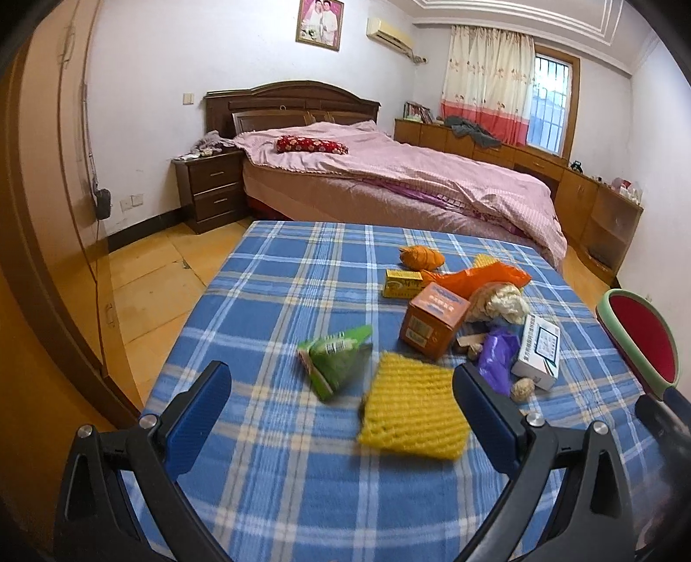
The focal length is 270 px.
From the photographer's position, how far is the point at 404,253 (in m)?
0.347

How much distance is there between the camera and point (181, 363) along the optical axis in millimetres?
197

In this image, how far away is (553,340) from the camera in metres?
0.220

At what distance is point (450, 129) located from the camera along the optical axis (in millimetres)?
2773

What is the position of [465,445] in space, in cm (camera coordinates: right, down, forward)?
(8.9, 12.0, 15.5)

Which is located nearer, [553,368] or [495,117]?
[553,368]

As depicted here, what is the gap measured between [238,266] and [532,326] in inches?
14.17

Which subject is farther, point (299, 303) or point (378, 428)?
point (299, 303)

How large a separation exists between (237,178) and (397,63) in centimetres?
280.0

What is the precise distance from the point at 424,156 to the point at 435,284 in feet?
6.038

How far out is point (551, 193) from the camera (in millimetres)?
2255

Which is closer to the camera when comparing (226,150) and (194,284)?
(194,284)

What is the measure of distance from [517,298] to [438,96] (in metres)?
3.927

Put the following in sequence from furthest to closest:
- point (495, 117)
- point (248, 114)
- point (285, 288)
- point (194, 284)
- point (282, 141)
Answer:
point (495, 117)
point (248, 114)
point (282, 141)
point (194, 284)
point (285, 288)

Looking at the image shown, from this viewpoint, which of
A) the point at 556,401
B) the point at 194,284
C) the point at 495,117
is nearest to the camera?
the point at 556,401

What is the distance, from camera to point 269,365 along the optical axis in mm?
210

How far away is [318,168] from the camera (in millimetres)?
1262

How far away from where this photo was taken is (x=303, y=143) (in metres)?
1.458

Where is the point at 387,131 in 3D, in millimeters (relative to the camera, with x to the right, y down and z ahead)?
(572, -2009, 3187)

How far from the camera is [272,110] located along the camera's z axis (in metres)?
1.835

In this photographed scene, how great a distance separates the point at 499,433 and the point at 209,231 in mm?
1898

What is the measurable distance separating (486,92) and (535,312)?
3607 millimetres

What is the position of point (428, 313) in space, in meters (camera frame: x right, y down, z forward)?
(0.068, 0.026, 0.210)
